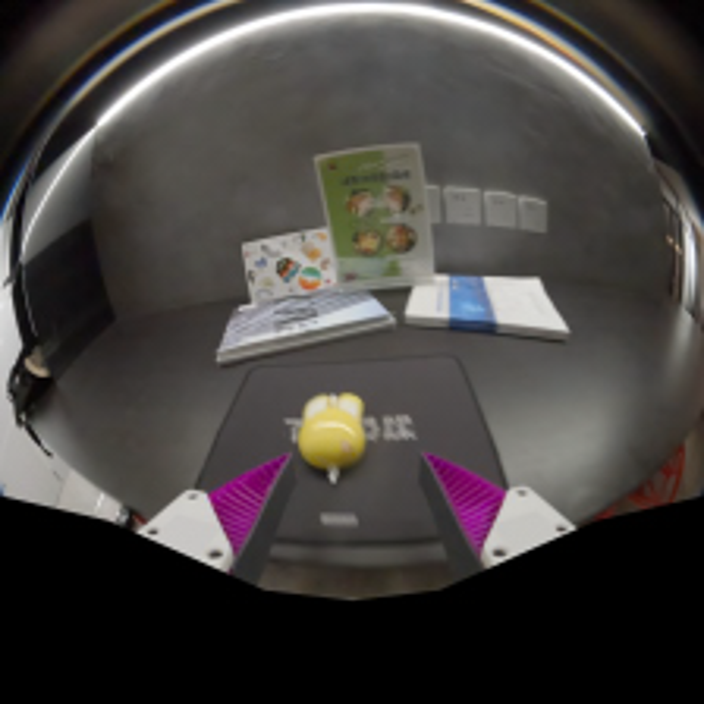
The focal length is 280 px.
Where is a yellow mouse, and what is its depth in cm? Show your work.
Location: (331, 435)
Endpoints: (300, 438), (363, 438)
Size in pixels = 363 - 300 = 63 px
Real size: about 5.5 cm
Distance = focal length * real size / size in pixels = 280 * 5.5 / 63 = 24.4 cm
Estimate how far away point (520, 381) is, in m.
0.313
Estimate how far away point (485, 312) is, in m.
0.437
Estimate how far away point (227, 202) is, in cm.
57.3
